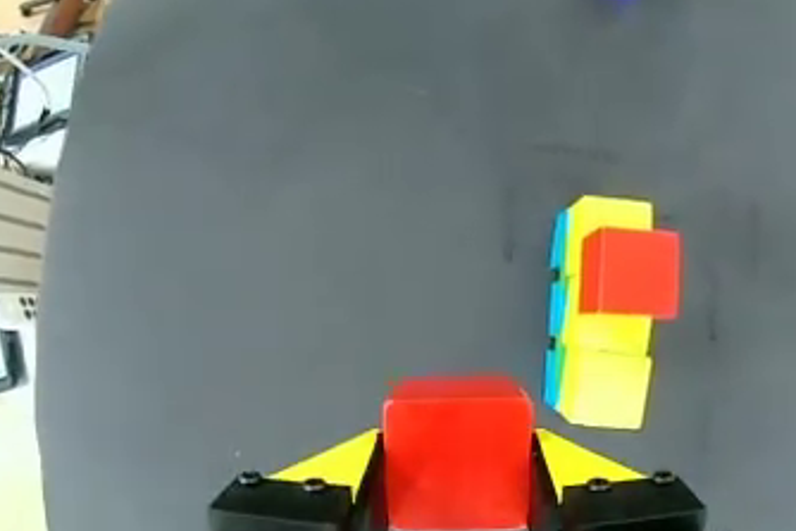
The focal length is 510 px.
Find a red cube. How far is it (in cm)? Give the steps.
Pixel: (632, 270)
Edge pixels: (628, 313), (632, 230)
Apparent size = sqrt((632 - 628)^2 + (313 - 230)^2) = 83 px
Physical size: about 2.9 cm
Depth = focal length * physical size / apparent size = 510 * 2.9 / 83 = 17.8 cm
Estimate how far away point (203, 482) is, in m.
0.26
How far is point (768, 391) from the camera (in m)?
0.28
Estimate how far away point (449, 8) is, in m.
0.30
